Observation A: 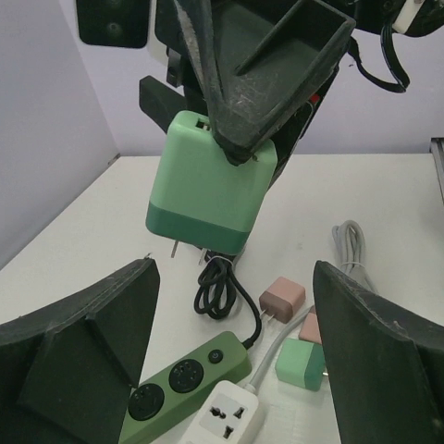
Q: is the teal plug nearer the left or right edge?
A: Right.
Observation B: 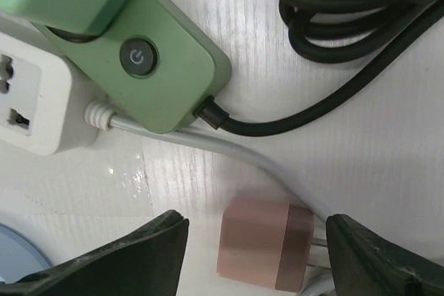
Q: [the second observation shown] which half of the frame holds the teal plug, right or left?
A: Left.
